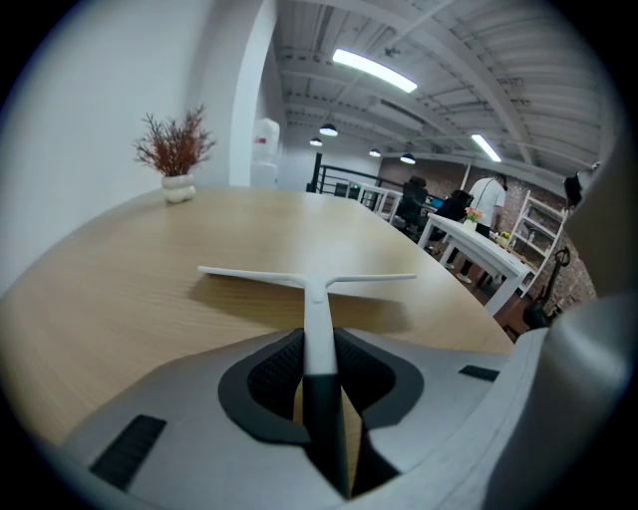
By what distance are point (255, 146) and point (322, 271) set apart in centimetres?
171.7

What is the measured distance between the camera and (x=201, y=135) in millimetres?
321

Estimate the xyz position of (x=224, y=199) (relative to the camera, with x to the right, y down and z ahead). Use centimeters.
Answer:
(-31.7, -18.3, 44.3)

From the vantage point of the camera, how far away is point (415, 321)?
0.487 ft

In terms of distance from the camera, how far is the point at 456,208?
1400mm

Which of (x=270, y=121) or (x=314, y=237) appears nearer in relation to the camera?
(x=314, y=237)

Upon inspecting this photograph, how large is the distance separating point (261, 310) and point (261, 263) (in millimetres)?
79

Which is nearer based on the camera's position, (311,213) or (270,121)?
(311,213)

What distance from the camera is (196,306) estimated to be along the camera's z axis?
0.118 meters

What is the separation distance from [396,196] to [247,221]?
10.482 ft

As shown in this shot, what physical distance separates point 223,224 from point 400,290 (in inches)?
13.52

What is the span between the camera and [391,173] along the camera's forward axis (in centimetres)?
537.8

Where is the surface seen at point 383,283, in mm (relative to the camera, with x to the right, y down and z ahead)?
(91, 42, 201)

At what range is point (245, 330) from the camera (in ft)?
0.369

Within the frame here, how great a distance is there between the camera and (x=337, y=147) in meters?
4.709

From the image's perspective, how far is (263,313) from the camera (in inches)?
5.14

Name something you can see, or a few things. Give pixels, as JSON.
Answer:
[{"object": "squeegee", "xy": [317, 300]}]
